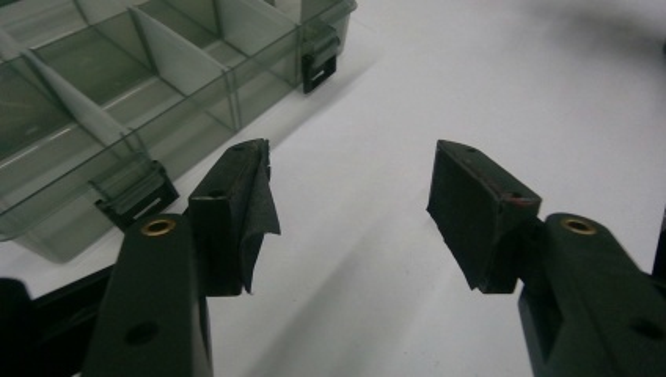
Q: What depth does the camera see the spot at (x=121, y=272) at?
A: About 0.062 metres.
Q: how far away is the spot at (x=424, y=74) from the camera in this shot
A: Its depth is about 0.227 metres.
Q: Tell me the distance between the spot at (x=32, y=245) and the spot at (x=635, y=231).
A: I get 0.277 metres.
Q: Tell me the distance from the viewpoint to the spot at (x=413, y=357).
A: Roughly 0.135 metres.
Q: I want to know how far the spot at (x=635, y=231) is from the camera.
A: 0.183 metres, roughly.
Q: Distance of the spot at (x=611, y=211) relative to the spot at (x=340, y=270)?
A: I'd say 0.159 metres.
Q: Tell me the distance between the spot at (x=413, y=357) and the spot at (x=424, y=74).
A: It comes to 0.173 metres.
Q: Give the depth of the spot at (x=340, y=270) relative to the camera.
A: The depth is 0.149 metres.
